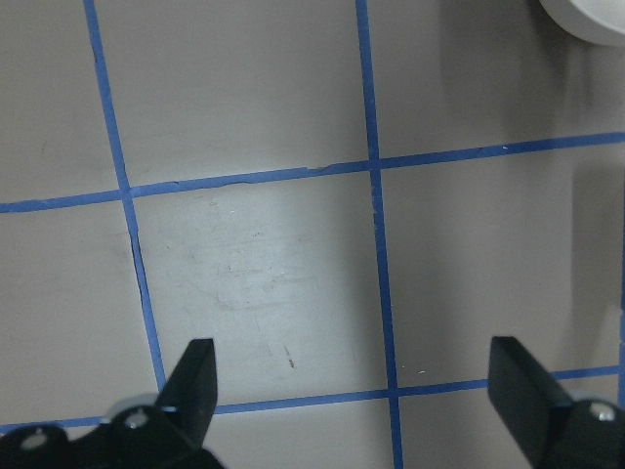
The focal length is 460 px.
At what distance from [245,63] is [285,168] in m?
0.101

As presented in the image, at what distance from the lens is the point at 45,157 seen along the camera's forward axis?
0.431 m

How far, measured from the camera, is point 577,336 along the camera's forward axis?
466 mm

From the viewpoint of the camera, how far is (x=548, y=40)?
1.344 feet

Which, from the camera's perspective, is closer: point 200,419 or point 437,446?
point 200,419

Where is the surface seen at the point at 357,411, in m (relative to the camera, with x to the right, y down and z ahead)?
(0.040, 0.189, 0.484)

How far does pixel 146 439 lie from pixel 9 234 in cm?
45.0

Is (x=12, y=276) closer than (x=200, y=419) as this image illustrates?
No

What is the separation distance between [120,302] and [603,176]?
48.7 centimetres

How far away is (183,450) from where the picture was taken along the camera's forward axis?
0.283ft

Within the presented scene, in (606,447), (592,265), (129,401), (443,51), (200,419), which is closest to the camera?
(606,447)

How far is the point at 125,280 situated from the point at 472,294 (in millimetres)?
347

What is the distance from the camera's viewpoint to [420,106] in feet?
1.382

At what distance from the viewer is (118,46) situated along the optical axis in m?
0.411

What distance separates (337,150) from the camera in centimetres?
43.0

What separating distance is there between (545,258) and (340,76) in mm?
266

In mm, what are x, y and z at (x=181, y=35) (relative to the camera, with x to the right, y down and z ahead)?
(-125, -177, 410)

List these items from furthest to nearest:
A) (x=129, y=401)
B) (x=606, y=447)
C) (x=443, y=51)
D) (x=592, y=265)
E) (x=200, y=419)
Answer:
1. (x=129, y=401)
2. (x=592, y=265)
3. (x=443, y=51)
4. (x=200, y=419)
5. (x=606, y=447)

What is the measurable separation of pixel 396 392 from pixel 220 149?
305 mm

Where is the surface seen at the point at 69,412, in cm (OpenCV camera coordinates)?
(-26.7, 19.1, 48.5)

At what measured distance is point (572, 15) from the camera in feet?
1.233

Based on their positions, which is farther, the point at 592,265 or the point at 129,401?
the point at 129,401

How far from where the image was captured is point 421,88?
1.372 feet
